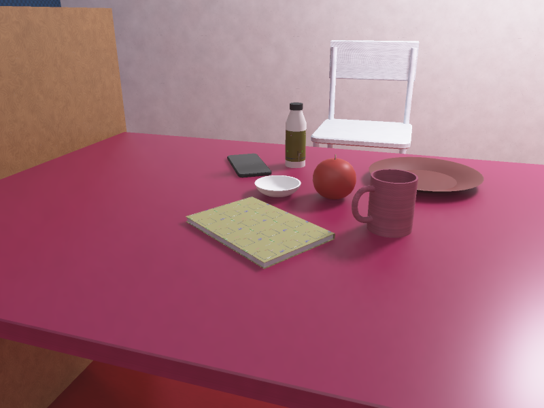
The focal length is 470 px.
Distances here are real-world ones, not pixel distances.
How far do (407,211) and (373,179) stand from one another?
7.4 centimetres

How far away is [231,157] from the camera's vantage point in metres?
1.149

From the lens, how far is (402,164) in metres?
1.082

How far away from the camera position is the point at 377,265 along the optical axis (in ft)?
2.196

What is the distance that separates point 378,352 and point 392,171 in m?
0.368

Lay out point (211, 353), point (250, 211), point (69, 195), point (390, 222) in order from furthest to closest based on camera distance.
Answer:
point (69, 195)
point (250, 211)
point (390, 222)
point (211, 353)

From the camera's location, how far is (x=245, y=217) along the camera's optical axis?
0.804 m

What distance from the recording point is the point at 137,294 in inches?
23.73

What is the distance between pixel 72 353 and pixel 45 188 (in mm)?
536

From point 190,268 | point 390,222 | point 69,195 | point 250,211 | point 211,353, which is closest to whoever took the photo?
point 211,353

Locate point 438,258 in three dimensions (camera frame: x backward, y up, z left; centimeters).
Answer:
(-68.7, -8.0, -24.5)

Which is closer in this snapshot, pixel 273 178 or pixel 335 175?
pixel 335 175

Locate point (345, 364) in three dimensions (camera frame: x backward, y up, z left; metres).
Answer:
(-0.481, -0.165, -0.075)

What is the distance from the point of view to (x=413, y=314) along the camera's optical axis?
1.837 feet

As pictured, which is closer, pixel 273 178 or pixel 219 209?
pixel 219 209

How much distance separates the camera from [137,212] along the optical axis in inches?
33.52

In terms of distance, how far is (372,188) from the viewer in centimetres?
74.1

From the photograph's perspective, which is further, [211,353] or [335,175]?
[335,175]

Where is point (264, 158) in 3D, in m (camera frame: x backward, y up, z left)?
(-1.172, 0.115, 0.018)

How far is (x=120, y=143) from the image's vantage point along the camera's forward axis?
4.305 ft

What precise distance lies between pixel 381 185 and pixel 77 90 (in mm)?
881

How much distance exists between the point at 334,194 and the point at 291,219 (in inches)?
5.01

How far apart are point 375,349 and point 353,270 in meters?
0.167
